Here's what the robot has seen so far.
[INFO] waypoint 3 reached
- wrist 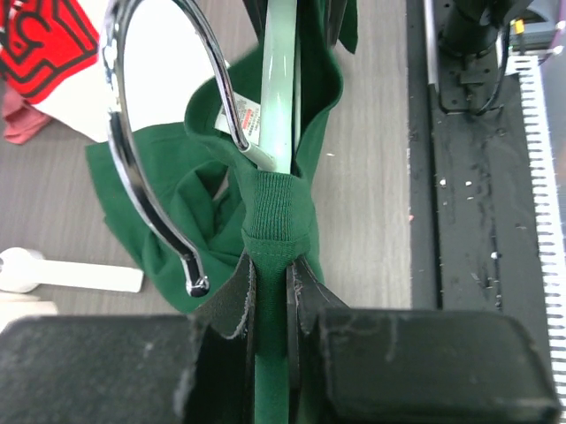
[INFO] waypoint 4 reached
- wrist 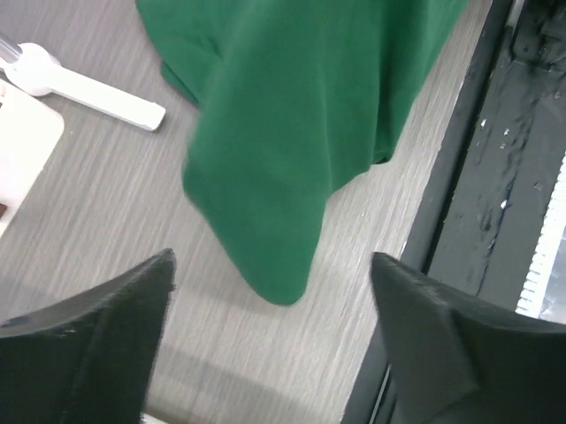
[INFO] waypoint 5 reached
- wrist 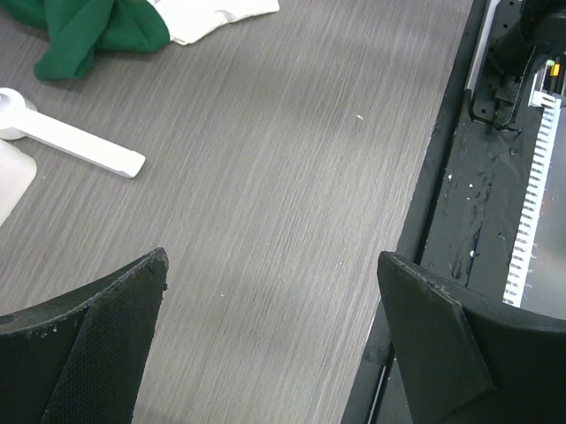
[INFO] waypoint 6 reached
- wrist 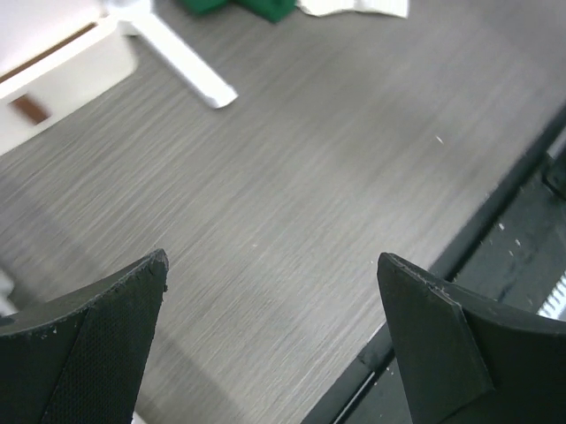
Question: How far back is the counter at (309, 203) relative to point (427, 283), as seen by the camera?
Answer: ~33.0 centimeters

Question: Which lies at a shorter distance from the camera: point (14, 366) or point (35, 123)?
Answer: point (14, 366)

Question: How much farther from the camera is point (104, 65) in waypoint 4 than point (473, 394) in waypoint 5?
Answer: 36.9 centimeters

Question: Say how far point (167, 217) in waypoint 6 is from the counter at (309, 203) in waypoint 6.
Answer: ~17.3 centimeters

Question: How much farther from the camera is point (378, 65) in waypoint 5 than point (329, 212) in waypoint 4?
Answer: 6.3 centimeters

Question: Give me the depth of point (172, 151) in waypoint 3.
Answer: ~44.7 centimeters

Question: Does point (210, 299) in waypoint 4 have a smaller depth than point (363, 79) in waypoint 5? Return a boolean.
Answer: true

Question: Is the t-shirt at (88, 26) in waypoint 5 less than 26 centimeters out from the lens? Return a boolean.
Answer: false

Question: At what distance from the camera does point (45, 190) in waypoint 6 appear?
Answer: ~40.9 centimeters

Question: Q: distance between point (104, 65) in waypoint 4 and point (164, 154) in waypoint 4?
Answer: ~14.7 centimeters

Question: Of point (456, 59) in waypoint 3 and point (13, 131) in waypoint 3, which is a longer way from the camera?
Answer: point (13, 131) in waypoint 3

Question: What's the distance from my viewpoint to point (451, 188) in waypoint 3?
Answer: ~41.1 centimeters

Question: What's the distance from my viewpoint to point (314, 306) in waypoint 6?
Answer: ~40.8 centimeters

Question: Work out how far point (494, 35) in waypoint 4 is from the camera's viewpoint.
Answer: ~43.1 centimeters

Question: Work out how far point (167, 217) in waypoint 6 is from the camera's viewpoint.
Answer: ~41.5 centimeters

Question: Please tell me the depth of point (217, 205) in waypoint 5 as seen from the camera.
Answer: ~42.6 centimeters

